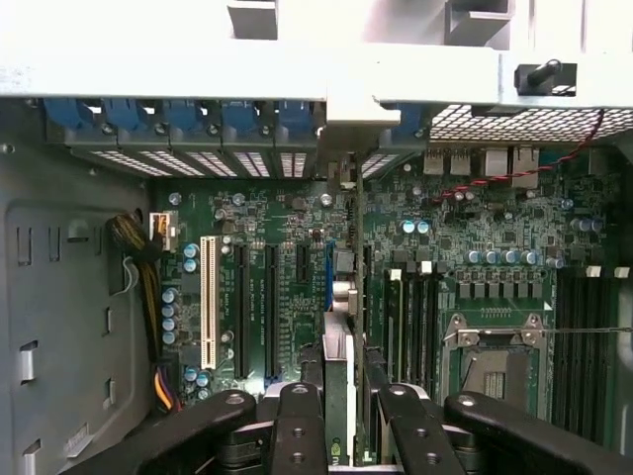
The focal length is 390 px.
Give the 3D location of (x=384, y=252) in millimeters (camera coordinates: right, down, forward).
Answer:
(47, 7, 265)

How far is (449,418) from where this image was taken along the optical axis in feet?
0.321

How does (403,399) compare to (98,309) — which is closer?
(403,399)

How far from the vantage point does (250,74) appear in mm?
110

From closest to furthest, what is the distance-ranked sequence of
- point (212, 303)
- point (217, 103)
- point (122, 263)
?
point (217, 103), point (122, 263), point (212, 303)

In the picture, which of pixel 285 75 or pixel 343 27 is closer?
pixel 285 75

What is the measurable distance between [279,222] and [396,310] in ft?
0.313

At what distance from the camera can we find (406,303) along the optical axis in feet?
0.857

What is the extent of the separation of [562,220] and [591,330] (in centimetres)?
8.1

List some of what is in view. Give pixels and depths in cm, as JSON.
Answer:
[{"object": "motherboard", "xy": [476, 237], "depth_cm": 26.8}, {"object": "blue slot latches", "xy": [247, 121], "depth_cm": 14.2}, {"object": "gpu", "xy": [340, 349], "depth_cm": 13.7}]

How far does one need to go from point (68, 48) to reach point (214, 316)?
0.172 meters

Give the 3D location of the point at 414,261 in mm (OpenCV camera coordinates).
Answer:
(67, 13, 264)

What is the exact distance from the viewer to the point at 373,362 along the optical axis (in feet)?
0.440

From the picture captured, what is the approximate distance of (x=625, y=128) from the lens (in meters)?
0.202

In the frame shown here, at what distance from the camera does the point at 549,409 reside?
27.5cm

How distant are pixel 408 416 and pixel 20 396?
0.136m

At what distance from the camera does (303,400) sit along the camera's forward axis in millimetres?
101

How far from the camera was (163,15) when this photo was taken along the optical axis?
268mm
